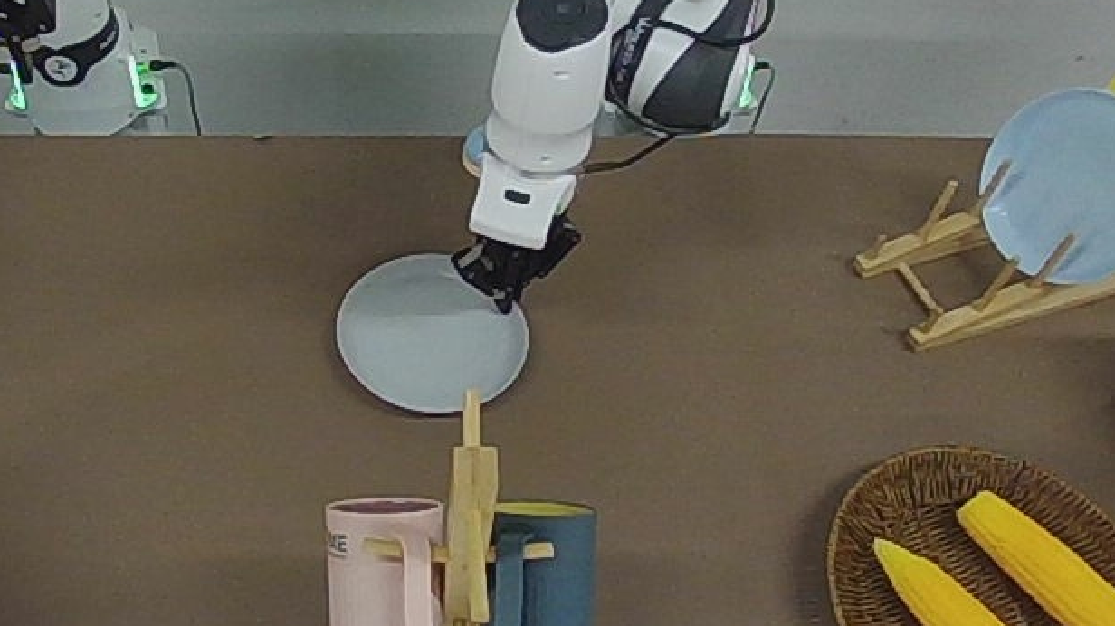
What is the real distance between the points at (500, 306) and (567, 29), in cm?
34.6
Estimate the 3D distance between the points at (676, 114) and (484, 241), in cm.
21.4
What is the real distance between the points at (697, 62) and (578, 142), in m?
0.109
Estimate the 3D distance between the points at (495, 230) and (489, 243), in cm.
9.8
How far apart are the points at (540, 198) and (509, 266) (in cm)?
12.8
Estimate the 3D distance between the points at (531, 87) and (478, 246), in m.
0.212
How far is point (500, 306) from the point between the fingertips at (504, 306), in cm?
1.6
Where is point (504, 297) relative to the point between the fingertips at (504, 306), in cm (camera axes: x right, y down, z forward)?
-0.2, -0.8, -2.5
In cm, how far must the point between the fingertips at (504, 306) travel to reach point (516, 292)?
3.3
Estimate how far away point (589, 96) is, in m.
0.851
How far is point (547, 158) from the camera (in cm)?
89.1
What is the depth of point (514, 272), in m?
1.039
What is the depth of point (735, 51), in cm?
86.4
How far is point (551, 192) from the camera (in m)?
0.910
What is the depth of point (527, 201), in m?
0.906
